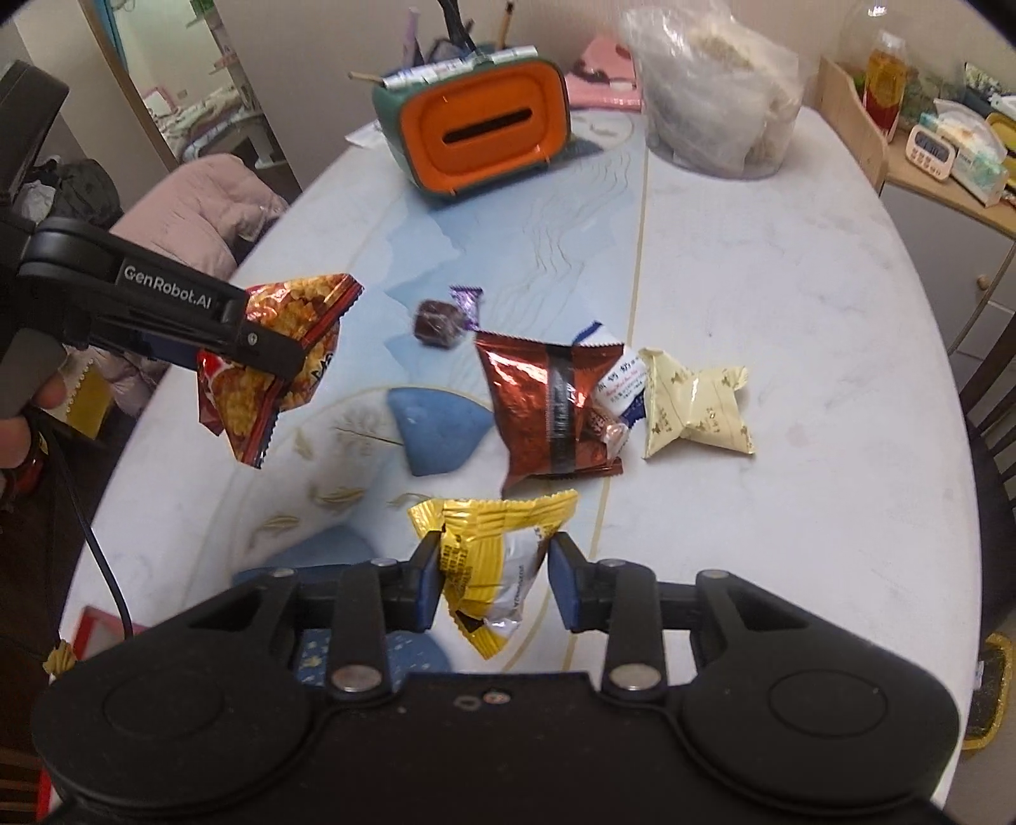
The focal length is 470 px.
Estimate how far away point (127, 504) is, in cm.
36.0
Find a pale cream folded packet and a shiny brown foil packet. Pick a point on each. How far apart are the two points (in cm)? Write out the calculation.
Pale cream folded packet: pixel (693, 407), depth ≈ 27.0 cm
Shiny brown foil packet: pixel (547, 407), depth ≈ 26.1 cm
Difference in the image plane ≈ 9.1 cm
Depth difference = 27.0 − 26.1 = 0.9 cm
Distance = √(difference in the image plane² + depth difference²) = √(9.1² + 0.9²) = 9.1 cm
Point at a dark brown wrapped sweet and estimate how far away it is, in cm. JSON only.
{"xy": [435, 324], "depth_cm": 36.0}
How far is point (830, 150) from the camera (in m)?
0.461
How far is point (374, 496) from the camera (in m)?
0.321
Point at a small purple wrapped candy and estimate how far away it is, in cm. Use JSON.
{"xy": [467, 302], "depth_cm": 39.3}
